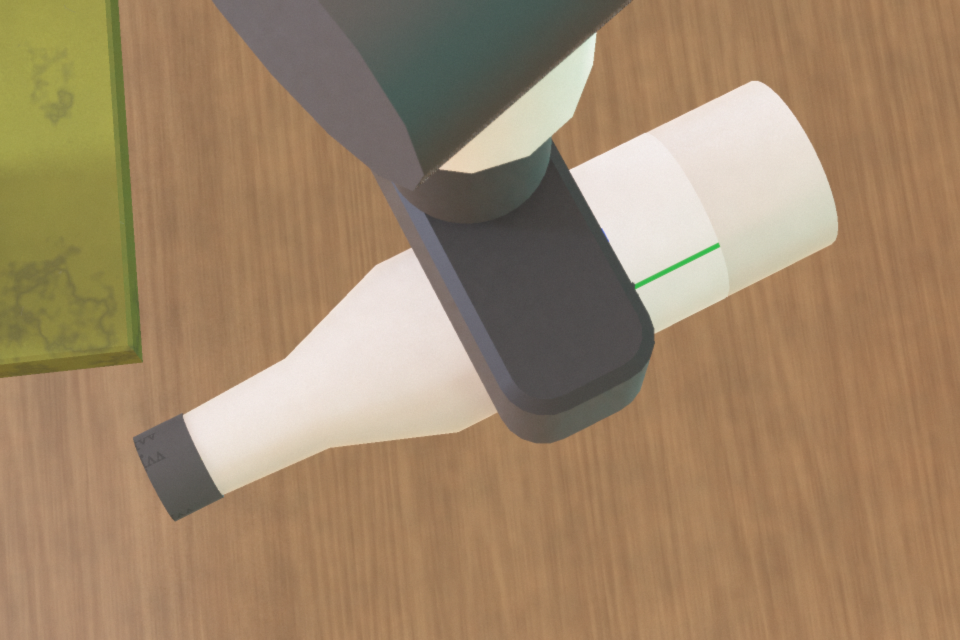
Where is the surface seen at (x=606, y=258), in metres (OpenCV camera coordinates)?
(0.030, -0.015, 0.431)

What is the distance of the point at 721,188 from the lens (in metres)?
0.57

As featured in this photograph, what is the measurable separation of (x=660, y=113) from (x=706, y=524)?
1.330ft

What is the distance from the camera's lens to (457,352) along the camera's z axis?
56.0 cm

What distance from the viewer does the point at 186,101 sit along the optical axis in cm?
178.7

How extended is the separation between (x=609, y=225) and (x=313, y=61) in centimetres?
27.1

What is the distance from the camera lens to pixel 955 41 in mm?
1806

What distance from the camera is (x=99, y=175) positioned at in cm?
81.8

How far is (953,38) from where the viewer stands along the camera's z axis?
71.15 inches

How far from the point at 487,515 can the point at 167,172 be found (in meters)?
0.46

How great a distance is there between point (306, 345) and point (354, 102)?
0.28 meters

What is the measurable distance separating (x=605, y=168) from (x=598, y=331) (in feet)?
0.53

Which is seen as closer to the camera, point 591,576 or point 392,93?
point 392,93

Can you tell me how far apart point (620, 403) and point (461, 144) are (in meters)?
0.16

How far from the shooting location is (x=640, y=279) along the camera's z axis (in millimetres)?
568

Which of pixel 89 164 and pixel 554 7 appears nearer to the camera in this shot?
pixel 554 7

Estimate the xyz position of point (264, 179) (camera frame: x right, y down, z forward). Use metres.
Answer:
(-0.209, -0.136, 1.767)

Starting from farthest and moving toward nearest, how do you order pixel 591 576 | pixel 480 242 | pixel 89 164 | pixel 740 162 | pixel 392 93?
pixel 591 576 > pixel 89 164 > pixel 740 162 > pixel 480 242 > pixel 392 93

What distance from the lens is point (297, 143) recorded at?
1.78m

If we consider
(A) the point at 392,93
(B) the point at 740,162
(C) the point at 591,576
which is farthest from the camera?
(C) the point at 591,576

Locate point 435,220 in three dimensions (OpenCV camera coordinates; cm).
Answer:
(-1.1, -2.4, 43.4)

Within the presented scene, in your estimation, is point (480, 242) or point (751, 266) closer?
point (480, 242)

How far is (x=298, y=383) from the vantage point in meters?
0.57
